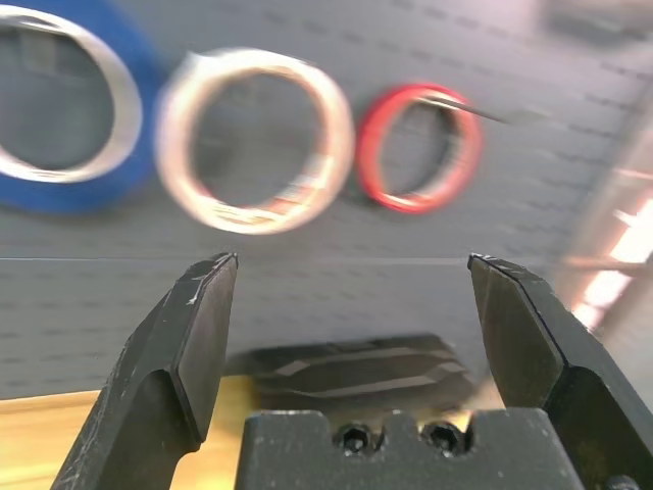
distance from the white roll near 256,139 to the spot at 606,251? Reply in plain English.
The spot at 606,251 lies at a distance from the white roll near 256,139 of about 41.8 centimetres.

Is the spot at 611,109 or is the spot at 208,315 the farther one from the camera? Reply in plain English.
Of the spot at 611,109 and the spot at 208,315, the one sitting further away is the spot at 611,109.

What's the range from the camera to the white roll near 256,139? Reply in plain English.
Along the camera's viewing axis, the white roll near 256,139 is 25.5 centimetres out.

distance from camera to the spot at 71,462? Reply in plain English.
Seen from the camera, the spot at 71,462 lies at a depth of 6.1 centimetres.

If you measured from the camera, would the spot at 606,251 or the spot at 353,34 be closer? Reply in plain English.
Weighing the spot at 606,251 against the spot at 353,34 for camera distance, the nearer is the spot at 353,34.

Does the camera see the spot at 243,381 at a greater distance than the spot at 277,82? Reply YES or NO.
YES

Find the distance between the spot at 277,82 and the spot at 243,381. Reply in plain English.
The spot at 243,381 lies at a distance from the spot at 277,82 of about 24.6 centimetres.

